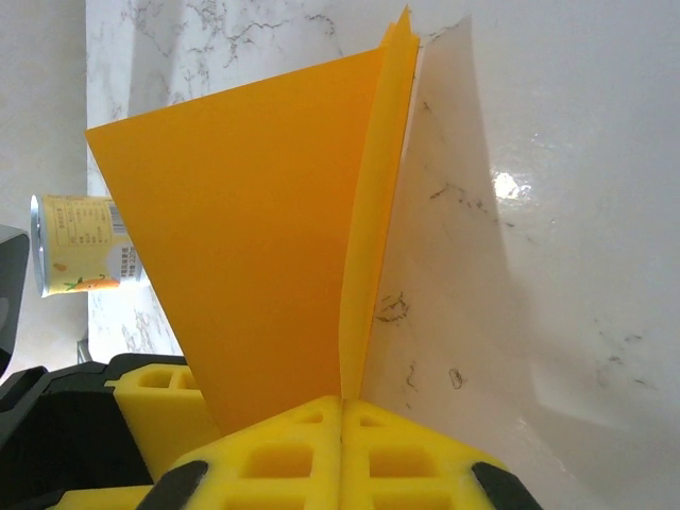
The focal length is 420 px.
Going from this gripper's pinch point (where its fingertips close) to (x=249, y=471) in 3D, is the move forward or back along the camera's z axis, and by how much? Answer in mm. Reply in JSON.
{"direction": "back", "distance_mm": 27}

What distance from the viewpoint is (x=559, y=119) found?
84 millimetres

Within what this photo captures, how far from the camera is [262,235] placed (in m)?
0.11

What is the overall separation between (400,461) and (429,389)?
0.147ft

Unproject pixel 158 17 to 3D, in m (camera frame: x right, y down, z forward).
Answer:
(-0.112, -0.150, 0.257)

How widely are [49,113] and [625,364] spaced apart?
1.926ft

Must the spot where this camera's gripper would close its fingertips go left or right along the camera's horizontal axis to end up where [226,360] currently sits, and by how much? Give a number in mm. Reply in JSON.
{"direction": "left", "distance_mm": 32}

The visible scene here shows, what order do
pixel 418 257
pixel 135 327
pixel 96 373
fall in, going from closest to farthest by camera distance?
pixel 418 257 → pixel 96 373 → pixel 135 327

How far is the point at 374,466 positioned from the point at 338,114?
8.0cm

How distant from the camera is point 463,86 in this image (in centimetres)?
10.0

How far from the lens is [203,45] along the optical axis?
0.690 feet

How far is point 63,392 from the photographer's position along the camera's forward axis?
0.13 meters

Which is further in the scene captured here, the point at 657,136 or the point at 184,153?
the point at 184,153

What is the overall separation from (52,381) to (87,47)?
41.2 cm

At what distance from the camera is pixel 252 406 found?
122mm

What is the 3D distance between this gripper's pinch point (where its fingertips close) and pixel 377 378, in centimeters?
3.8

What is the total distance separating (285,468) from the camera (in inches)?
2.82

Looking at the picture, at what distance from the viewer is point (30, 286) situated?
52.2 centimetres

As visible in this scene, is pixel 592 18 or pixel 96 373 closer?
pixel 592 18

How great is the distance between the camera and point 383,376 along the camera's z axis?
12.7cm

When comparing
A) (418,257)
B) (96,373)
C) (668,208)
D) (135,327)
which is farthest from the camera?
(135,327)

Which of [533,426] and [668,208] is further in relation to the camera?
[533,426]

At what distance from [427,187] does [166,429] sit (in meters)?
0.11

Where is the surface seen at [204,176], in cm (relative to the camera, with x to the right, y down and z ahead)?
(-3.4, -2.0, 10.4)

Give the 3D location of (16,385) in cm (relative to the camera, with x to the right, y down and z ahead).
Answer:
(-10.8, 4.2, 13.9)

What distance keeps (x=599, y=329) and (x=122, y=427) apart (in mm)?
140

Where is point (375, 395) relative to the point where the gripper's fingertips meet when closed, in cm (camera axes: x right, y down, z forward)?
(1.1, 0.7, 3.7)
